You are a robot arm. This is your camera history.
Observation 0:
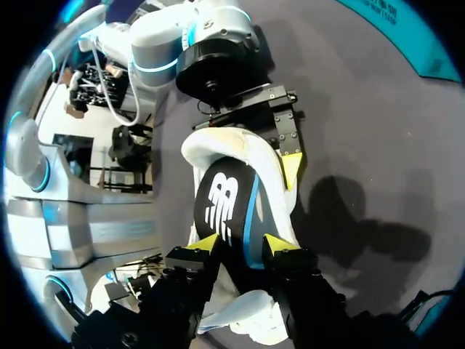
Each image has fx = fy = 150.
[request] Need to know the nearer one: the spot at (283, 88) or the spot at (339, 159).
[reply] the spot at (283, 88)
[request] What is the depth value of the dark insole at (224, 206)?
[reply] ~11.4 centimetres
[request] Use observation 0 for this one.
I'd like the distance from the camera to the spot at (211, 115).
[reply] ~17.4 centimetres
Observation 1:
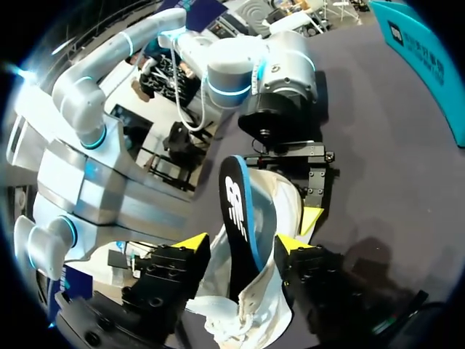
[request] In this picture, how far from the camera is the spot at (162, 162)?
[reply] ~250.7 centimetres
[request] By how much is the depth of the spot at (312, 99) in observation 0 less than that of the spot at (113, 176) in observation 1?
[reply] 26.8 centimetres
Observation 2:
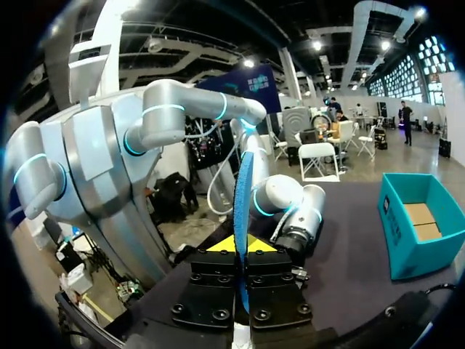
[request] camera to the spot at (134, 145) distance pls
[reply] ~42.8 centimetres
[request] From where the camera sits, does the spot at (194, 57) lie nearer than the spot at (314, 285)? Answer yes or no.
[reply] no
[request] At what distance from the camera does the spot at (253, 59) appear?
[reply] ~469.6 centimetres
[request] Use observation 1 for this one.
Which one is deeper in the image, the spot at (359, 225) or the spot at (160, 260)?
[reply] the spot at (359, 225)
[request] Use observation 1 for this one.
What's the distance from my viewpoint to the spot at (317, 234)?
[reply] ~17.8 centimetres
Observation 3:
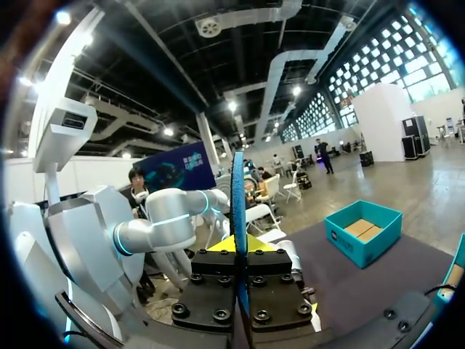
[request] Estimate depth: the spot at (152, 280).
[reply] ~184.8 centimetres
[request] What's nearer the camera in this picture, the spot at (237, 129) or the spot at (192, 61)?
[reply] the spot at (192, 61)
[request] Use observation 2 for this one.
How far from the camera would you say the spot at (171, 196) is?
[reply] ~204.3 centimetres
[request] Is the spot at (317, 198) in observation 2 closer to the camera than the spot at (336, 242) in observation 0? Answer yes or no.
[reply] no
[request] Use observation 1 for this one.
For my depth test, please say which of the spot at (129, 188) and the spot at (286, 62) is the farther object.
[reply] the spot at (129, 188)
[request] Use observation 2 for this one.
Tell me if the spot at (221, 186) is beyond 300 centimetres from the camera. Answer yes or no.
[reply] no
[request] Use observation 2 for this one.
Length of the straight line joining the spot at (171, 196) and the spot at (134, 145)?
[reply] ~178.5 centimetres
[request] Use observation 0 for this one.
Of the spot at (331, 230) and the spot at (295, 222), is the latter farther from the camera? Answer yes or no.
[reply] yes
